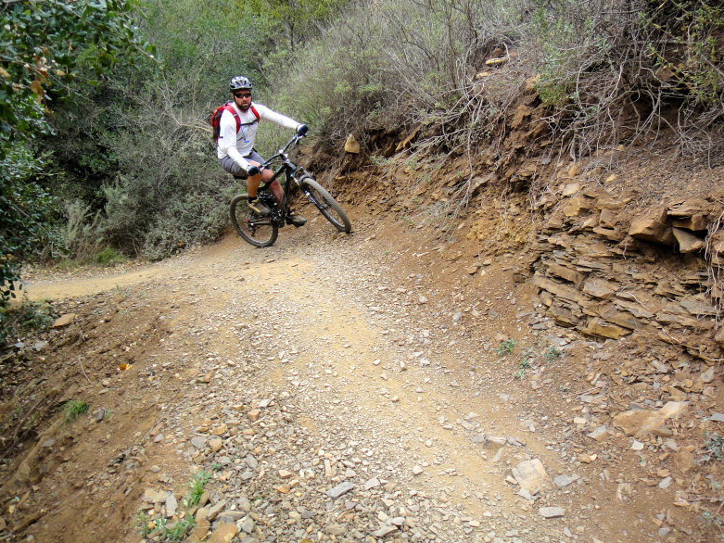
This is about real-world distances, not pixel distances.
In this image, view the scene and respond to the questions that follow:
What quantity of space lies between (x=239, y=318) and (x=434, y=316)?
2.09 meters

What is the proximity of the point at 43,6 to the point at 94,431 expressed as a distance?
3.13 metres

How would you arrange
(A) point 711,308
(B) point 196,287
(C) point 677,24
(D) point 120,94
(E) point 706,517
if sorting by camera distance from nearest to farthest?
(E) point 706,517 < (A) point 711,308 < (C) point 677,24 < (B) point 196,287 < (D) point 120,94

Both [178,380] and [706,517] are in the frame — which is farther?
[178,380]

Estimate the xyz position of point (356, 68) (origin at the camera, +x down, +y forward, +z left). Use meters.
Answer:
(-3.33, 7.69, 0.09)

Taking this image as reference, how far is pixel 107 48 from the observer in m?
3.00

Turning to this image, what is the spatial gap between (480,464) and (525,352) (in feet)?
3.74

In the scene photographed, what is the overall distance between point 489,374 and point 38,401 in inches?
167

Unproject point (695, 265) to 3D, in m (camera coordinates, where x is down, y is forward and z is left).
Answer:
(-0.04, 3.25, -2.32)

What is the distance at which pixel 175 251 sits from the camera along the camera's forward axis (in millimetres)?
8882

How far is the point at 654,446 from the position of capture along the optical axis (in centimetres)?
291

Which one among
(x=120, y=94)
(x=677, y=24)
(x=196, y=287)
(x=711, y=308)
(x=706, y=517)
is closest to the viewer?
(x=706, y=517)

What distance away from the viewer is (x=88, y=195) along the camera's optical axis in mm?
9979

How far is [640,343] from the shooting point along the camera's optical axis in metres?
3.39

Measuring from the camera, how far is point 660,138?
157 inches

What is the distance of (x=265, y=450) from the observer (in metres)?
3.38

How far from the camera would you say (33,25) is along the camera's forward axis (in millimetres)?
2624

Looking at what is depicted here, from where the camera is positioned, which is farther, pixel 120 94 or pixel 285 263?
pixel 120 94

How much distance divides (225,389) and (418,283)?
238 cm

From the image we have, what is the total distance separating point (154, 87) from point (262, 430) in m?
8.94

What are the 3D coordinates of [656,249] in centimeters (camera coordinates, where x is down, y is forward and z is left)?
(-16, 349, -220)

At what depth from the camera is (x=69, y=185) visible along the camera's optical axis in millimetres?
9770
